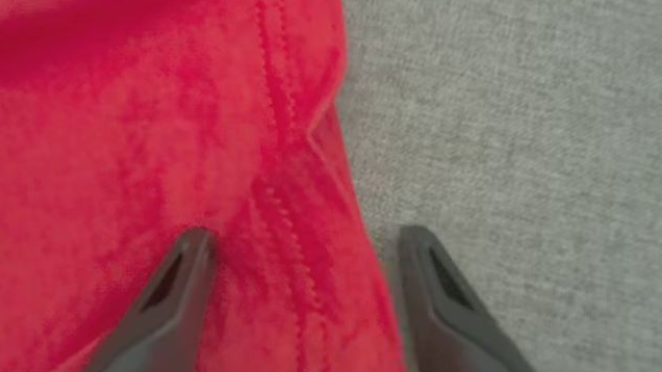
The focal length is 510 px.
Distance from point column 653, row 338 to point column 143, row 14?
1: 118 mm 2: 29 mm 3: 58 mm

1: 118 mm

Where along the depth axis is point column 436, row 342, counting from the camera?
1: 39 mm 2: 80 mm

2: 80 mm

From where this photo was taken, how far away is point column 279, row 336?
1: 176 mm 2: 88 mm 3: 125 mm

2: 88 mm

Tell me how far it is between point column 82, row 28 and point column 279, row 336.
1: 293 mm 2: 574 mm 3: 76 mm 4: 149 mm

3: 76 mm

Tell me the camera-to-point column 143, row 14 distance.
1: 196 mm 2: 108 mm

2: 108 mm

